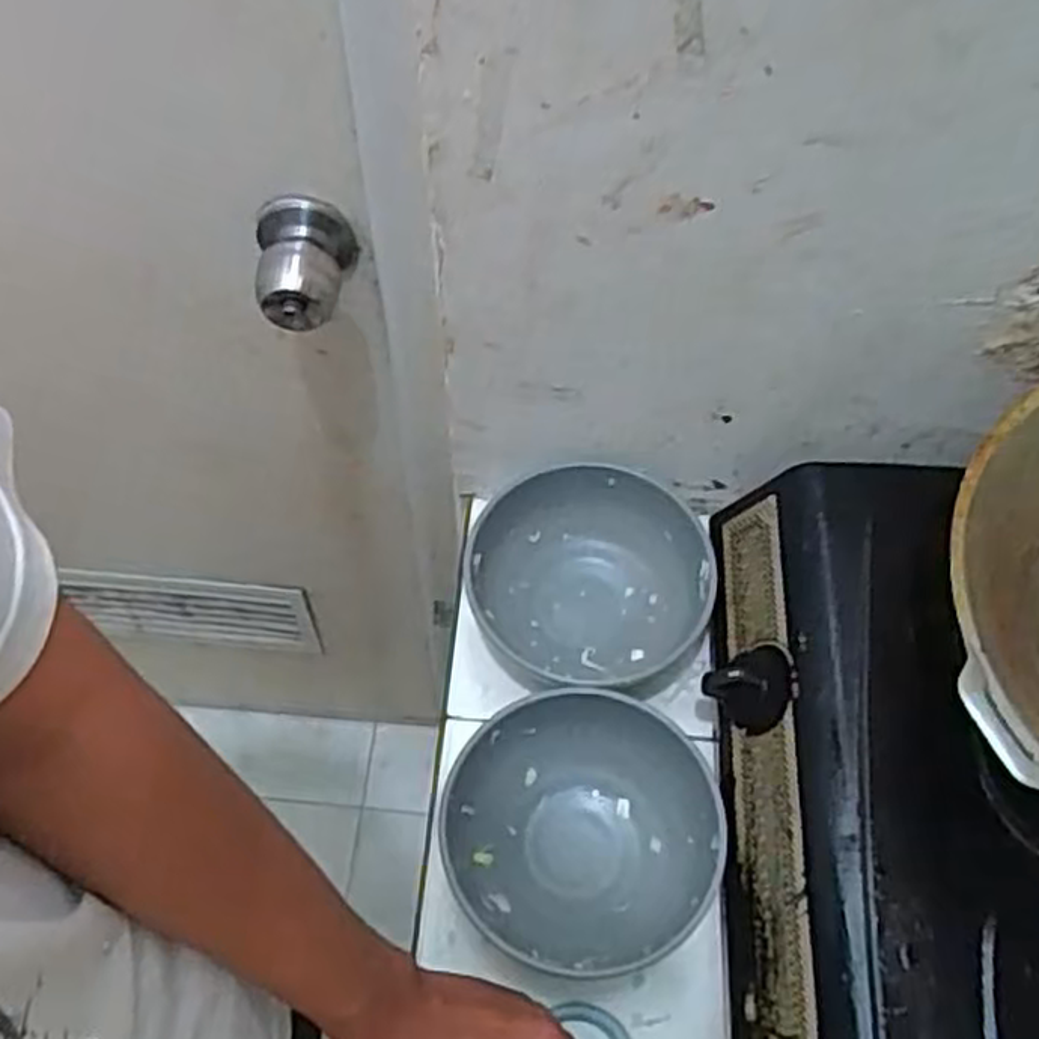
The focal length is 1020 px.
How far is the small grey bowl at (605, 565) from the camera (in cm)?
69.9
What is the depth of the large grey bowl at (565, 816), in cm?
61.3
